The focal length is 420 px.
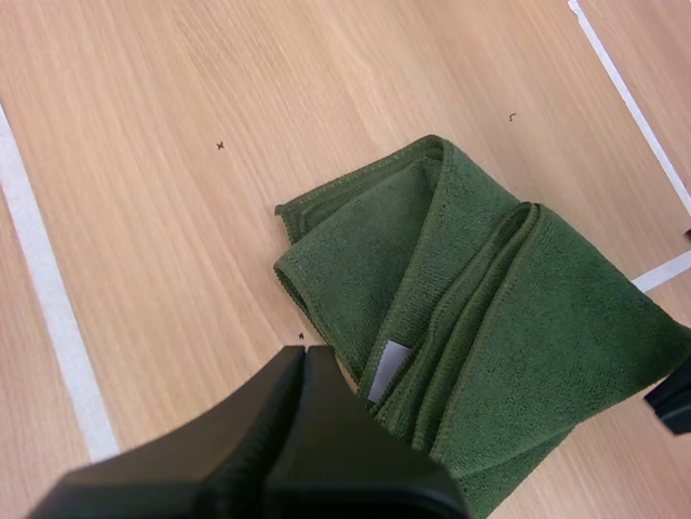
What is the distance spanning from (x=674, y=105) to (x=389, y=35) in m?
0.271

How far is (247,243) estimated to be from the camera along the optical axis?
0.238m

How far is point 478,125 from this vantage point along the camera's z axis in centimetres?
30.6

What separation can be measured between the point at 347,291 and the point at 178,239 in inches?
3.79

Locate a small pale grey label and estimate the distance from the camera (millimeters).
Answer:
(388, 371), 220 millimeters

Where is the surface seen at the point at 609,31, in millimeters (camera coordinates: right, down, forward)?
(231, -202, 374)

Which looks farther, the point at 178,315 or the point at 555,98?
the point at 555,98

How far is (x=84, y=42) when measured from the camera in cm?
24.2

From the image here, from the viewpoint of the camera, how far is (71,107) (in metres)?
0.231

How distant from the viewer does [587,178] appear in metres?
0.321

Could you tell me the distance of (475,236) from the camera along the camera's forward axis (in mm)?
243

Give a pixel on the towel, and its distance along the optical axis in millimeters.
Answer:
(506, 323), 222 millimeters

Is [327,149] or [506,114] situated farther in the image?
[506,114]

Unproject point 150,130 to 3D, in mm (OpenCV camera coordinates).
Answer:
(-116, -73, 239)

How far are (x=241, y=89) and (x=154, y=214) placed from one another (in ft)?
0.316

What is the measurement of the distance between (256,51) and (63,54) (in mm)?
110

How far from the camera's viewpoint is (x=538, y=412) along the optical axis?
0.214 meters

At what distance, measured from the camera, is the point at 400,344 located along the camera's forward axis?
0.222 meters

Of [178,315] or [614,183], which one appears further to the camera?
[614,183]
